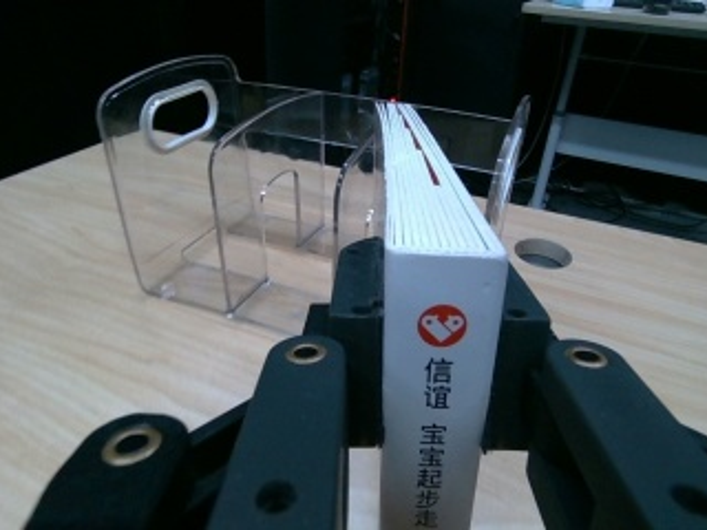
(1) Depth estimate for the rack at pixel <230, 208>, please. In mm, please. Number only.
Solution: 301
(2) Depth difference? the spot at <98, 246> vs. the spot at <146, 206>. In mm, please. Number only.
Solution: 77
(3) I want the one farther from the camera, the book at pixel <434, 332> or the spot at <38, 226>.
Solution: spot at <38, 226>
(4) Work out how far the spot at <268, 104> is from the camera's viewpoint. In mm, please. Number only.
Solution: 395
(5) depth from camera for the spot at <58, 321>
In mm, please. Number only.
Solution: 340
(6) depth of the spot at <436, 124>
In mm, please. Number only.
Solution: 343
(7) Kindly provide the distance between the rack at pixel <230, 208> and the spot at <58, 321>. In mm, please. Number only.
Solution: 152
(8) What's the spatial distance between the book at pixel <434, 332> and the spot at <436, 124> (mm)? Number only.
Solution: 297
